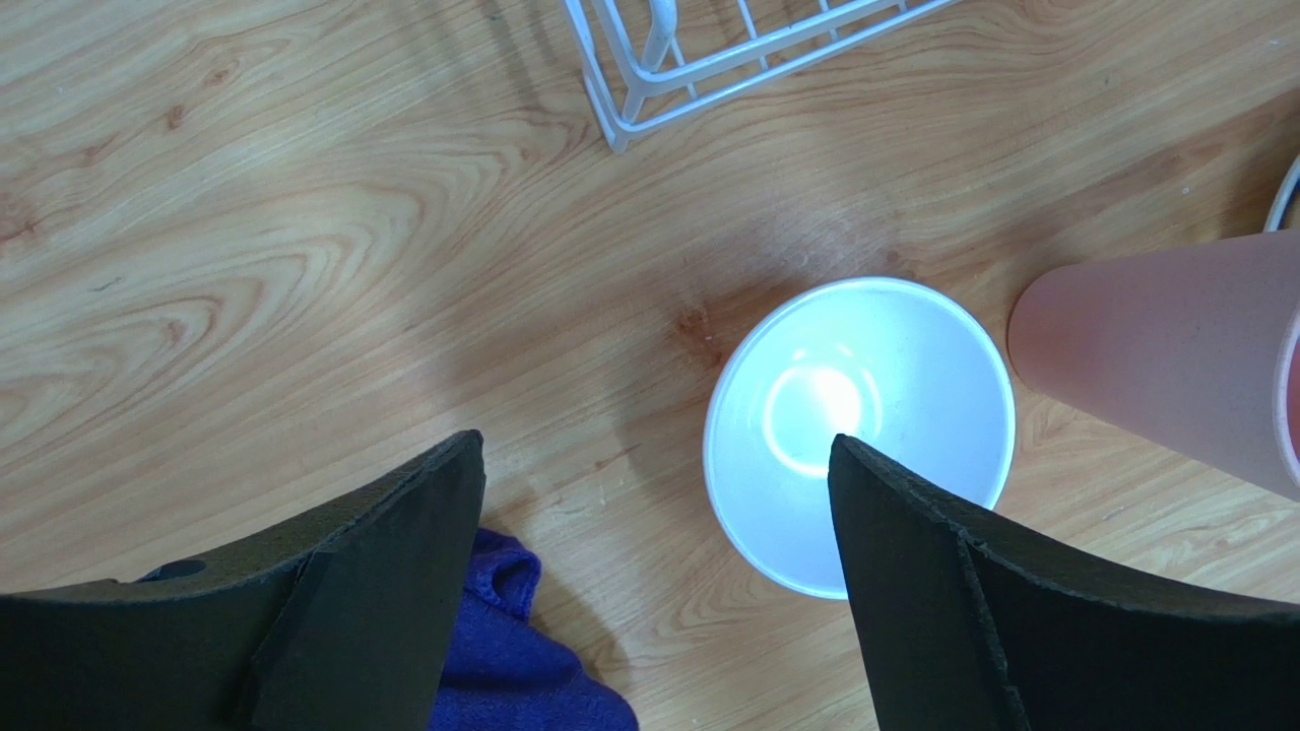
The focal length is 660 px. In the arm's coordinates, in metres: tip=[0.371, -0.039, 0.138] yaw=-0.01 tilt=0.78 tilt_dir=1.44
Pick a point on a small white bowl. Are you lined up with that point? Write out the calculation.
Small white bowl: at (868, 363)
Going straight down, the gripper lands at: (620, 386)
Offset right in the picture ≈ 0.100 m
Offset up in the picture ≈ 0.012 m
Picture right, in the arm's axes = (cos(yaw), sin(yaw)) = (cos(-0.01), sin(-0.01)) = (1.000, -0.010)
Picture up, in the arm's axes = (-sin(yaw), cos(yaw)) = (0.010, 1.000)
Move = offset right × picture right + offset up × picture up = 0.100 × (1.000, -0.010) + 0.012 × (0.010, 1.000) = (0.100, 0.011) m
Target = tip + move = (0.371, -0.039) + (0.100, 0.011) = (0.471, -0.028) m
Distance to move = √(0.100² + 0.011²) = 0.101 m
Lined up (within 0.02 m)? 0.101 ≥ 0.02, so no
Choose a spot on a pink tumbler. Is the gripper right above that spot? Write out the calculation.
Pink tumbler: at (1153, 333)
Going straight down, the gripper lands at: (620, 386)
Offset right in the picture ≈ 0.169 m
Offset up in the picture ≈ 0.028 m
Picture right, in the arm's axes = (cos(yaw), sin(yaw)) = (cos(-0.01), sin(-0.01)) = (1.000, -0.010)
Picture up, in the arm's axes = (-sin(yaw), cos(yaw)) = (0.010, 1.000)
Move = offset right × picture right + offset up × picture up = 0.169 × (1.000, -0.010) + 0.028 × (0.010, 1.000) = (0.169, 0.026) m
Target = tip + move = (0.371, -0.039) + (0.169, 0.026) = (0.540, -0.013) m
Distance to move = √(0.169² + 0.026²) = 0.171 m
Lined up (within 0.02 m)? 0.171 ≥ 0.02, so no
